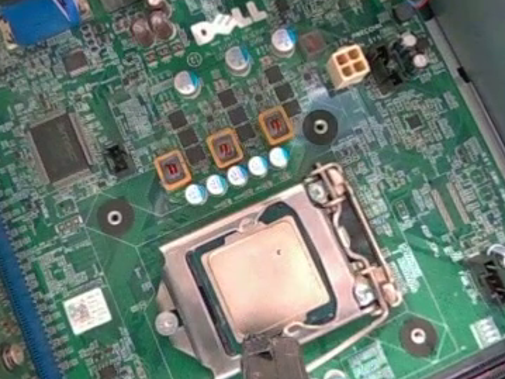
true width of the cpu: 3 cm
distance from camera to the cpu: 18 cm
